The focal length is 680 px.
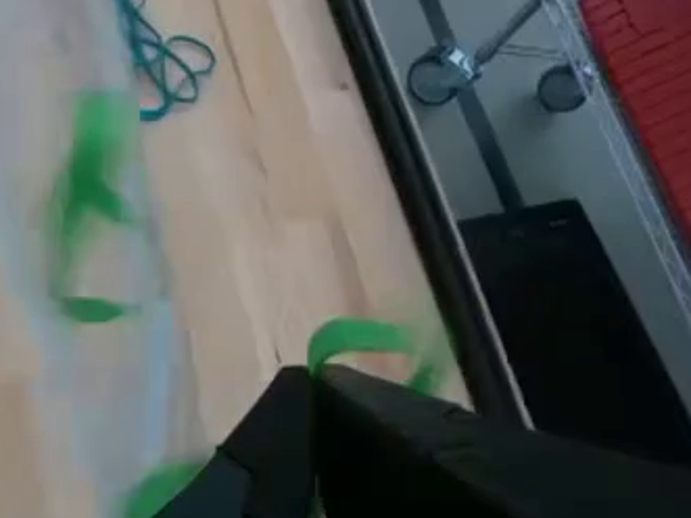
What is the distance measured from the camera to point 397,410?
0.282 ft

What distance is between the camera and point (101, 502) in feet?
1.04

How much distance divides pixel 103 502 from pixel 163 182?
0.19 m

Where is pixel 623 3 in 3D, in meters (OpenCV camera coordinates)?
(0.494, -0.463, 1.322)

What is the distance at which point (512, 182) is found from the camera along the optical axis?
5.550 ft

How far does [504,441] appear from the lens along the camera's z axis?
0.235ft

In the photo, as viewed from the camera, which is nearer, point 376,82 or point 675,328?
point 376,82

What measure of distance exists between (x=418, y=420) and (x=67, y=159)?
0.36 m

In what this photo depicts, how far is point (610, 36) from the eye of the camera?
1.33 m

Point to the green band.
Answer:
(355, 347)

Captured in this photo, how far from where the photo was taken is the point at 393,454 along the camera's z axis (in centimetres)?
7.3

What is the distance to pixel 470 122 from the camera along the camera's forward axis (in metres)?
1.72

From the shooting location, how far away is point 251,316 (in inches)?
15.75

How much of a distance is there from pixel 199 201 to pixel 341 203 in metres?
0.10

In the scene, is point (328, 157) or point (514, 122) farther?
point (514, 122)

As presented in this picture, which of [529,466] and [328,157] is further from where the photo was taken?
[328,157]

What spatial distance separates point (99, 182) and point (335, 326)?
16.8 centimetres

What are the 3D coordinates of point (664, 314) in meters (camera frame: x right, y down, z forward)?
(0.526, 0.094, 1.220)
